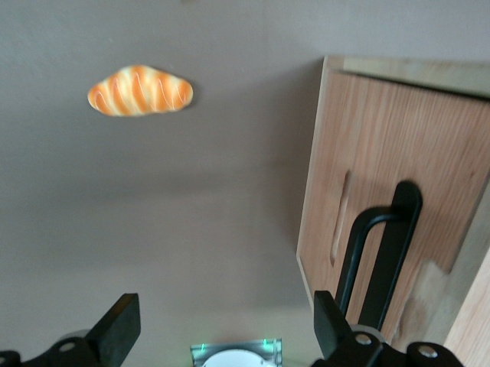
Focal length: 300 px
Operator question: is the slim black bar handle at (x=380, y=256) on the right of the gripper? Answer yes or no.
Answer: yes
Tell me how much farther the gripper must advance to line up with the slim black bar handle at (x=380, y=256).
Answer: 6.9 centimeters
